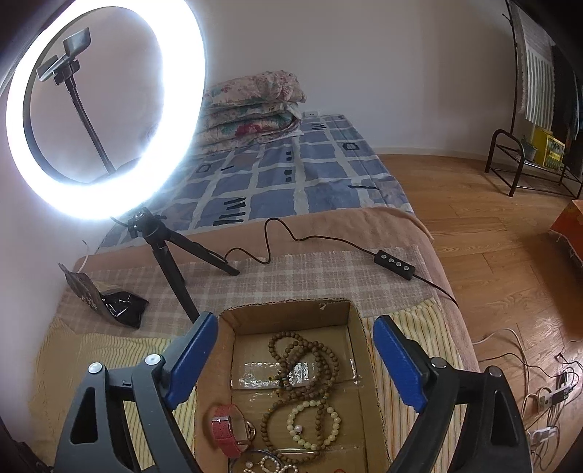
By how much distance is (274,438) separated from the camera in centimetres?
18.7

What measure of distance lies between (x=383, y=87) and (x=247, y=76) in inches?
34.97

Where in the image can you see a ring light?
(106, 109)

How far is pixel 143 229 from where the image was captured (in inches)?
8.91

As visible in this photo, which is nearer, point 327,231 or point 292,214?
point 327,231

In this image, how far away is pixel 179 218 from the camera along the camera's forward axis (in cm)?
57.1

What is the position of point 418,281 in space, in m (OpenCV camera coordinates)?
(0.194, 0.044, 0.307)

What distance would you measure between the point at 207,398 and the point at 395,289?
0.289 metres

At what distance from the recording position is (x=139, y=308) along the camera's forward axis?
1.108ft

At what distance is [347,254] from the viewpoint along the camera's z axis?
14.54 inches

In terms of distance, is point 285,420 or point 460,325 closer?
point 285,420

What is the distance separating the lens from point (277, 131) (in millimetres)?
879

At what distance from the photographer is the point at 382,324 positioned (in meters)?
0.102

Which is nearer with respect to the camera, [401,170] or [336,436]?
[336,436]

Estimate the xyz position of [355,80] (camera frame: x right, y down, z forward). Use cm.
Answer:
(38.5, -106.9, 104.2)

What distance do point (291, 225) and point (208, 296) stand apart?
0.686 feet

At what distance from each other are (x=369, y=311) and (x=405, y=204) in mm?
297

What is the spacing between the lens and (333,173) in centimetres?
61.4
